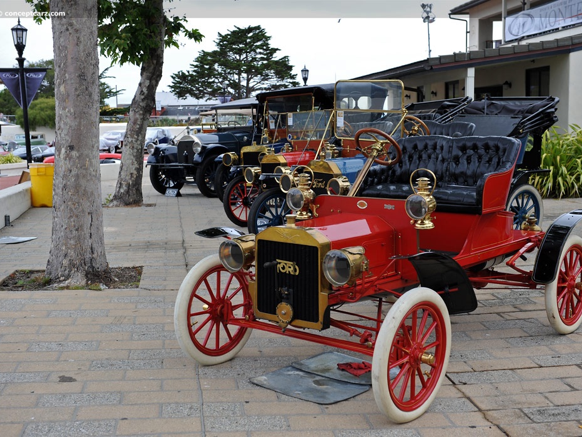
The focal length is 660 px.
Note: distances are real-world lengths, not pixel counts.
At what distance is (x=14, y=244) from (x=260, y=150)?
4038mm

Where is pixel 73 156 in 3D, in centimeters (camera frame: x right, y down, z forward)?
(-200, -57, 612)

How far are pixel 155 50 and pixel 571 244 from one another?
373 inches

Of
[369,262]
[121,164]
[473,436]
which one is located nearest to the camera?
[473,436]

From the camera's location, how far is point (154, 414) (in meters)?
3.37

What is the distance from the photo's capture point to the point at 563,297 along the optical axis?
4775mm

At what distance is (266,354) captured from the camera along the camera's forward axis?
4362 mm

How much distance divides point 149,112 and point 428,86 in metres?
10.8

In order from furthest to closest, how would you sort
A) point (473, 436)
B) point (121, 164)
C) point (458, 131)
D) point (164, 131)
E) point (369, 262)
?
point (164, 131) → point (121, 164) → point (458, 131) → point (369, 262) → point (473, 436)

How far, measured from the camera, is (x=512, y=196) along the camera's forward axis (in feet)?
23.5

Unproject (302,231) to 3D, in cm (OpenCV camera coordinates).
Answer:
(6, 7, 357)

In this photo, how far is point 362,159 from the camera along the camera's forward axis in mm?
8643

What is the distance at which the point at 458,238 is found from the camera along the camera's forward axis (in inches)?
187

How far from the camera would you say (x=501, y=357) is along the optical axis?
4211 mm

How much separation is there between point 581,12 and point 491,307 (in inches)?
657

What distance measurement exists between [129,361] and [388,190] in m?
2.36

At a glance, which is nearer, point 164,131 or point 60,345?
point 60,345

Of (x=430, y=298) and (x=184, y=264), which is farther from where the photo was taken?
(x=184, y=264)

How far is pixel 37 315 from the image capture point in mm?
5179

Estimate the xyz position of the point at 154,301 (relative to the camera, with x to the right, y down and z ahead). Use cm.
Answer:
(-115, 70, 562)

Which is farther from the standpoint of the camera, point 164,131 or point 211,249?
point 164,131

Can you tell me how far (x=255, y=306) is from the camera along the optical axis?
379 centimetres

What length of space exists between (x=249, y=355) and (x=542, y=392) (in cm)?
181
